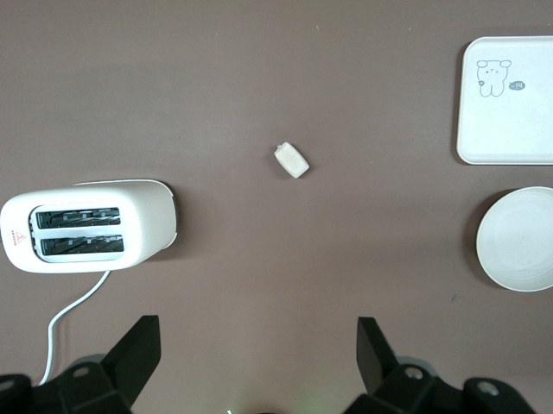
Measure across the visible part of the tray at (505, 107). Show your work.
Actual size ~ 22.1 cm
Opposite edges: (505, 37), (505, 164)
Size in the image = 164 - 37 = 127 px
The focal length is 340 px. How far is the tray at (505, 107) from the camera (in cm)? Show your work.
Depth = focal length * actual size / size in the image = 340 * 22.1 / 127 = 59.2 cm
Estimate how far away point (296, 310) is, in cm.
66.9
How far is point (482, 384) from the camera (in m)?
0.095
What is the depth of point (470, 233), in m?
0.637
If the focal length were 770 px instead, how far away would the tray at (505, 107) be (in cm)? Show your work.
Depth = focal length * actual size / size in the image = 770 * 22.1 / 127 = 134.0 cm
